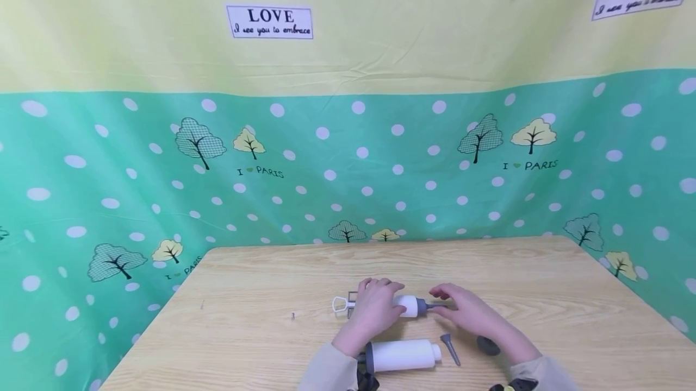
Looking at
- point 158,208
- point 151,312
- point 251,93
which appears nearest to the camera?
point 251,93

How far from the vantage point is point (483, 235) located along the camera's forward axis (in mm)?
689

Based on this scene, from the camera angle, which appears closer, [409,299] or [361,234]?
[409,299]

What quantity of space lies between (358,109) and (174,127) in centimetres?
38.0

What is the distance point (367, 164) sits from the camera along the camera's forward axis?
0.56 meters

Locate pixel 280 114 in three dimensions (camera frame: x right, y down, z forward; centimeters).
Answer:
(-13.9, -17.5, 49.1)

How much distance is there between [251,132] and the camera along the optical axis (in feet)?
1.76

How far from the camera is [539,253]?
24.59 inches

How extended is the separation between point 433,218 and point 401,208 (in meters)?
0.10

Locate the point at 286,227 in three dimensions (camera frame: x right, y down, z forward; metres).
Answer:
(-0.179, 0.097, 0.692)

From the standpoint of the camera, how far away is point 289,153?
535mm

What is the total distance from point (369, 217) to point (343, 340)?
1.072 ft

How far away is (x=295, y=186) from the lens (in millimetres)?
596

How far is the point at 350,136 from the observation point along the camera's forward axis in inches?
20.72

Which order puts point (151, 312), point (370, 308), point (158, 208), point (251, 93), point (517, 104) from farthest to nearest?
point (151, 312) → point (158, 208) → point (517, 104) → point (251, 93) → point (370, 308)

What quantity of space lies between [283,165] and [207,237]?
35.9 centimetres

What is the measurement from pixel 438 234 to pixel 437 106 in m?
0.37

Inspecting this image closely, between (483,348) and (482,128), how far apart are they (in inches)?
18.18

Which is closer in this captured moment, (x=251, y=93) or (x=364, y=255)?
(x=251, y=93)

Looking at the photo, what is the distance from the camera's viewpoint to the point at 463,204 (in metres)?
0.63

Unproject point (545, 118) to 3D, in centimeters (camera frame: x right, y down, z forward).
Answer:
(39.3, -17.2, 51.4)

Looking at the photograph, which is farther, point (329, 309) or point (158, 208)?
point (158, 208)

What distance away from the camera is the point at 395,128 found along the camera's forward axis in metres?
0.53
